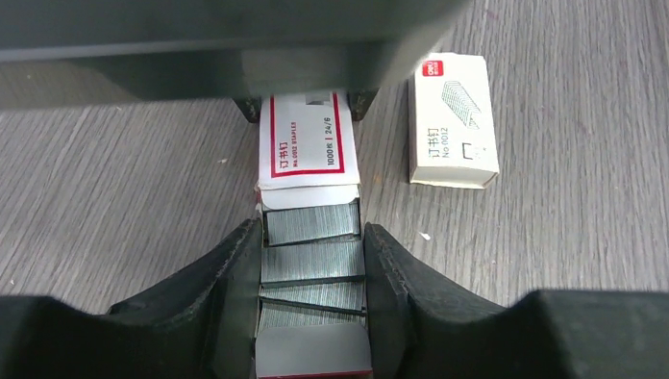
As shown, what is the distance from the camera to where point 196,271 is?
95 mm

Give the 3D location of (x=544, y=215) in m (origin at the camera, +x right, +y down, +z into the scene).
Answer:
(0.081, 0.010, 0.164)

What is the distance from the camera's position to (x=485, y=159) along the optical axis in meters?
0.155

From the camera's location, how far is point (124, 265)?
151mm

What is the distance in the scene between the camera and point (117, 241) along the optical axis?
0.505 ft

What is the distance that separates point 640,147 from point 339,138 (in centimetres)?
13.0

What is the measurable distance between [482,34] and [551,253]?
4.36 inches

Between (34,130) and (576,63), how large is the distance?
0.248 metres

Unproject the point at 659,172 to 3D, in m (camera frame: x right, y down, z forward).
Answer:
(0.133, -0.007, 0.174)

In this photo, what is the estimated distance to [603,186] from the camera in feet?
0.558

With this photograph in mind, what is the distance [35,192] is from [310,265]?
0.118 metres

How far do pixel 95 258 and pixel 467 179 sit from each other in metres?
0.144

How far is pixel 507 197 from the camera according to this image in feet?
0.547

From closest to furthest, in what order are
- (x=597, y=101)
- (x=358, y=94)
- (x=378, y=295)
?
(x=378, y=295) → (x=358, y=94) → (x=597, y=101)

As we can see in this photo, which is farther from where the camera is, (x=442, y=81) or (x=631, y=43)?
(x=631, y=43)

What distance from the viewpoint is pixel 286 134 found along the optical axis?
15.3 cm

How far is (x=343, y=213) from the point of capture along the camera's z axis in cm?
14.6

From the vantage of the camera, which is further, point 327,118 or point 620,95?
point 620,95

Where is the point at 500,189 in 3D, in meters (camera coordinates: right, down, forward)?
(0.066, 0.000, 0.168)

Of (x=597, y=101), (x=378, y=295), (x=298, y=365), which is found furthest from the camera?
(x=597, y=101)

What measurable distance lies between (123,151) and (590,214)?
0.625 ft

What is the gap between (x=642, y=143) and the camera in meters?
0.179
